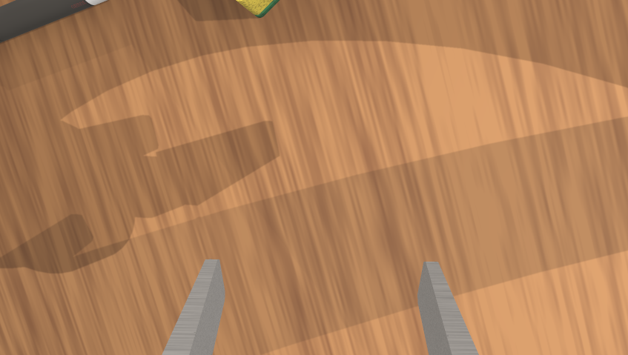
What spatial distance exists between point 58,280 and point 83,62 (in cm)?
14.0

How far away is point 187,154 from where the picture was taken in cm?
25.8

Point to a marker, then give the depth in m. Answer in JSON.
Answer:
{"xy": [36, 14], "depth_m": 0.244}

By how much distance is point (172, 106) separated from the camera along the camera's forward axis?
0.837ft

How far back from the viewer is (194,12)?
0.245 m

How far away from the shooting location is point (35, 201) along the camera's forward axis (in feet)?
0.911

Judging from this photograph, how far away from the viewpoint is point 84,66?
260 mm

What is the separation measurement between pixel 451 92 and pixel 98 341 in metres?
0.266

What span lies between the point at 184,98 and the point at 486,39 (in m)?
0.168

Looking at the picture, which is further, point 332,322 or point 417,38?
point 332,322

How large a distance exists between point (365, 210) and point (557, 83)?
0.118 metres

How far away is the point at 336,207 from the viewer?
248mm

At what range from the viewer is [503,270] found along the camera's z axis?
23.9cm

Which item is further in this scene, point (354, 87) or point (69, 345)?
point (69, 345)

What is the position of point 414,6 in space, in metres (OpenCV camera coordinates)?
(0.052, -0.089, 0.227)

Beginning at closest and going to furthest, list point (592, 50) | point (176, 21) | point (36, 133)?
1. point (592, 50)
2. point (176, 21)
3. point (36, 133)

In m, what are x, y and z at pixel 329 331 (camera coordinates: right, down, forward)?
(0.009, 0.091, 0.259)

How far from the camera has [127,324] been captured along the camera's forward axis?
0.280 m
